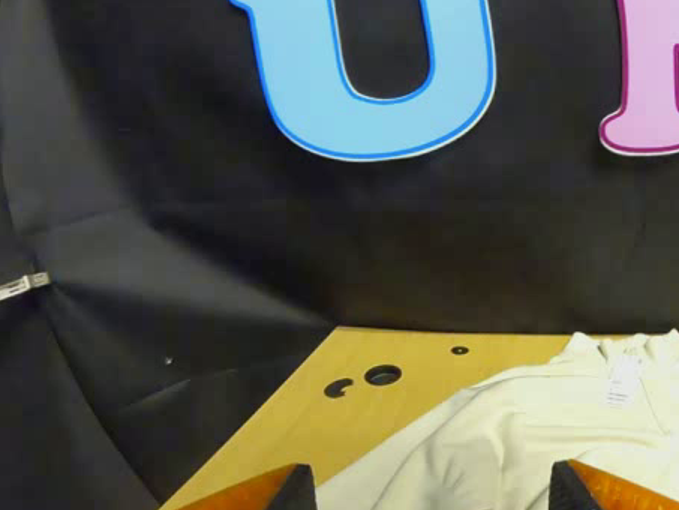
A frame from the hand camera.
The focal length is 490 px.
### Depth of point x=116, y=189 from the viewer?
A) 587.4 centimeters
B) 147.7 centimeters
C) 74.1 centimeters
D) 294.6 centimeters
C

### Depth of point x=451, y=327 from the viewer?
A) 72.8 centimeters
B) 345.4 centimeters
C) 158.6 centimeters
A

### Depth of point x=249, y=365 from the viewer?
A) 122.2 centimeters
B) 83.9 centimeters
B

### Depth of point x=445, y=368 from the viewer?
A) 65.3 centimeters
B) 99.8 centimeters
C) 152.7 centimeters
A

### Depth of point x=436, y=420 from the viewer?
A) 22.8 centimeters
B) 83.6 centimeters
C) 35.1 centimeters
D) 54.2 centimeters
D

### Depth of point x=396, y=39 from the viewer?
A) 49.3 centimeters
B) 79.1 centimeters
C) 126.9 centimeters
A

